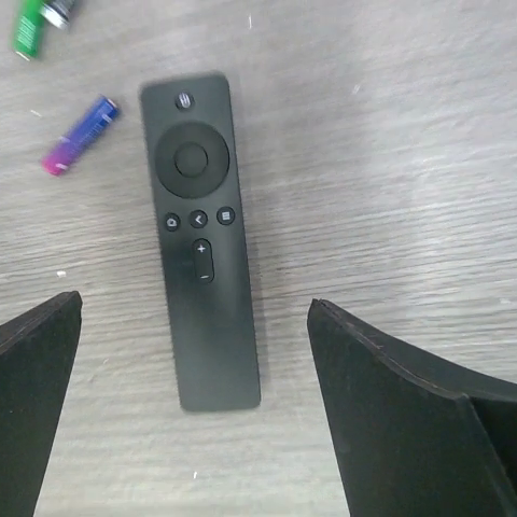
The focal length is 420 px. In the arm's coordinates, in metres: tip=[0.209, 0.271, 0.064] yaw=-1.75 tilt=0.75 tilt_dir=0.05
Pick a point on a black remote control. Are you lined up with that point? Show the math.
Black remote control: at (185, 112)
Where the gripper would land if lowered straight down: (211, 287)
Gap right in the image ~ -0.011 m
Gap up in the image ~ 0.073 m
Image right, in the arm's axes = (cos(yaw), sin(yaw)) = (cos(-1.75), sin(-1.75)) = (-0.178, -0.984)
Image up, in the arm's axes = (-sin(yaw), cos(yaw)) = (0.984, -0.178)
Move = gap right * image right + gap up * image up = -0.011 * (-0.178, -0.984) + 0.073 * (0.984, -0.178) = (0.074, -0.002) m
Goal = tip + move = (0.209, 0.271) + (0.074, -0.002) = (0.283, 0.269) m
Length of the move = sqrt(0.074**2 + (-0.002)**2) = 0.074 m
Lined up (within 0.02 m)? 0.074 >= 0.02, so no
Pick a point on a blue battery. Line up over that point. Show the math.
Blue battery: at (102, 113)
Where the gripper would land if lowered straight down: (211, 287)
Gap right in the image ~ -0.049 m
Gap up in the image ~ 0.074 m
Image right, in the arm's axes = (cos(yaw), sin(yaw)) = (cos(-1.75), sin(-1.75)) = (-0.178, -0.984)
Image up, in the arm's axes = (-sin(yaw), cos(yaw)) = (0.984, -0.178)
Move = gap right * image right + gap up * image up = -0.049 * (-0.178, -0.984) + 0.074 * (0.984, -0.178) = (0.082, 0.035) m
Goal = tip + move = (0.209, 0.271) + (0.082, 0.035) = (0.291, 0.306) m
Length of the move = sqrt(0.082**2 + 0.035**2) = 0.089 m
Already lined up (within 0.02 m)? 0.089 >= 0.02, so no
